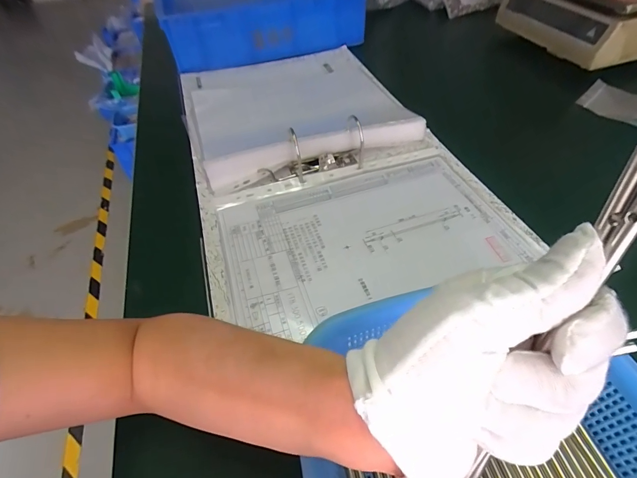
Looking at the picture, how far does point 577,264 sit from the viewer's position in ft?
0.387

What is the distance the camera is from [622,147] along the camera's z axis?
1.653 feet

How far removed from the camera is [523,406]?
127 millimetres

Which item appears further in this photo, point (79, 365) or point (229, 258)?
point (229, 258)

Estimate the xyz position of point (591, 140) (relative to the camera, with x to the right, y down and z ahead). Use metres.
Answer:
(0.400, -0.144, 0.520)

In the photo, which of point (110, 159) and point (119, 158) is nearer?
point (119, 158)

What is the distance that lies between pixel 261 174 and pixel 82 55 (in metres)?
1.818

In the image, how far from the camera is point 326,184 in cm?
44.6

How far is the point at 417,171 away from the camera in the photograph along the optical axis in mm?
458

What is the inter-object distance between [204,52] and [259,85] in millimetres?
127

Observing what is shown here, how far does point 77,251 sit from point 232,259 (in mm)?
1258

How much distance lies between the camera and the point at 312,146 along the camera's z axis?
462 mm

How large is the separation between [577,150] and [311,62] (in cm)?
47.4

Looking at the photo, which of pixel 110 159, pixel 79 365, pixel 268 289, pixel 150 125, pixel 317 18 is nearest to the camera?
pixel 79 365

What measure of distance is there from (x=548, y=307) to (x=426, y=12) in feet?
3.072

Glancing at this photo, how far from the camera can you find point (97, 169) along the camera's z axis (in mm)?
1562

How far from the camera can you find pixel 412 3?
854 millimetres

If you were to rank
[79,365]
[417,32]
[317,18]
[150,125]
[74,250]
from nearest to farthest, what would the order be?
[79,365] < [150,125] < [317,18] < [417,32] < [74,250]

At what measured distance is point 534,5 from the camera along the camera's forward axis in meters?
0.657

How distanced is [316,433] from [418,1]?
97.3 cm

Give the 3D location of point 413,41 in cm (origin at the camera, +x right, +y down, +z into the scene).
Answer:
(23.5, -49.1, 88.0)

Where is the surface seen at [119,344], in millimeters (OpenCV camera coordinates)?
(-134, 72, 239)

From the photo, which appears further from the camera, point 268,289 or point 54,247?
point 54,247
